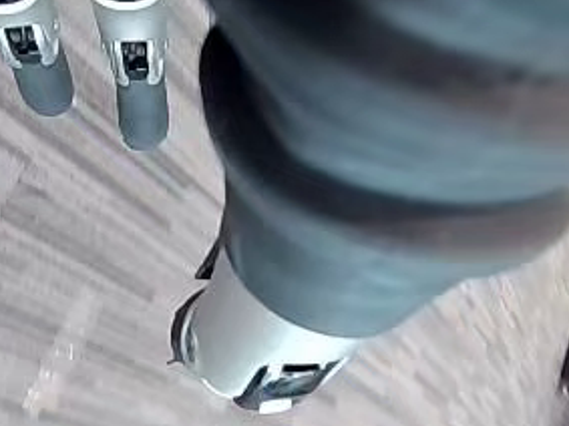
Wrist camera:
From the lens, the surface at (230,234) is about 4in away.
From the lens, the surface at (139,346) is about 37in away.
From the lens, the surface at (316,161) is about 3in away.
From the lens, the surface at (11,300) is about 29in away.
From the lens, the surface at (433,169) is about 3in away.
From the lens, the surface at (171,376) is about 40in away.
